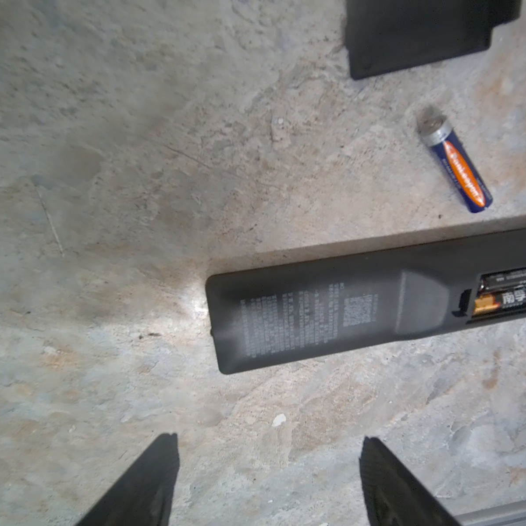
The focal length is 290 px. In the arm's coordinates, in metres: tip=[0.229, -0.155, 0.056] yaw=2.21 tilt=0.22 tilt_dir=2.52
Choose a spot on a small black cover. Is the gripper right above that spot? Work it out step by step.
Small black cover: pixel (399, 33)
Spot straight below the gripper: (248, 364)
Error right in the picture ≈ 0.056 m
Error up in the picture ≈ 0.117 m
Picture right, in the arm's axes = (cos(yaw), sin(yaw)) = (cos(2.21), sin(2.21)) = (-0.597, 0.803)
Picture up, in the arm's axes = (-sin(yaw), cos(yaw)) = (-0.803, -0.597)
Move = error right × picture right + error up × picture up = 0.056 × (-0.597, 0.803) + 0.117 × (-0.803, -0.597) = (-0.127, -0.025) m
Target = tip + move = (0.229, -0.155) + (-0.127, -0.025) = (0.102, -0.180) m
Length of the move = √((-0.127)² + (-0.025)²) = 0.129 m
Lined up (within 0.02 m)? 0.129 ≥ 0.02, so no
